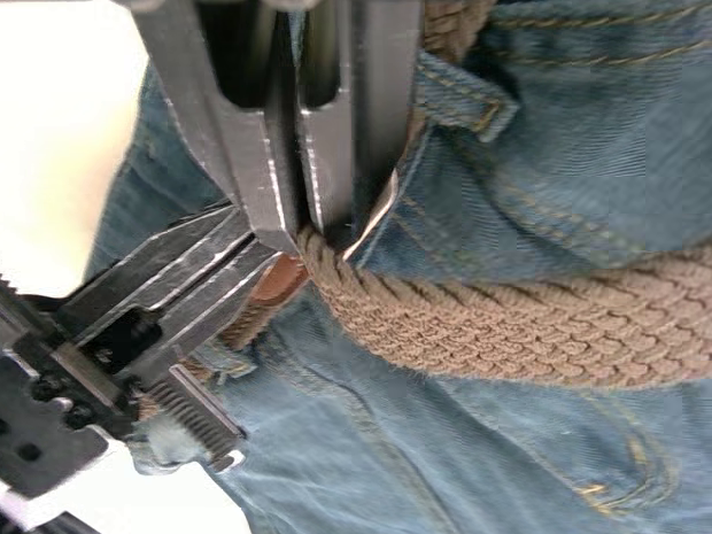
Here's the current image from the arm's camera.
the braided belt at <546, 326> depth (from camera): 6.5 cm
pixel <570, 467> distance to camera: 17.5 cm
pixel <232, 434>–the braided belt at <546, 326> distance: 14.0 cm
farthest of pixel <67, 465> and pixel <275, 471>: pixel <275, 471>
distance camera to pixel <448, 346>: 7.1 cm
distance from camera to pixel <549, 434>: 16.8 cm
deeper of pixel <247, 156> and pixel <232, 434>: pixel <232, 434>
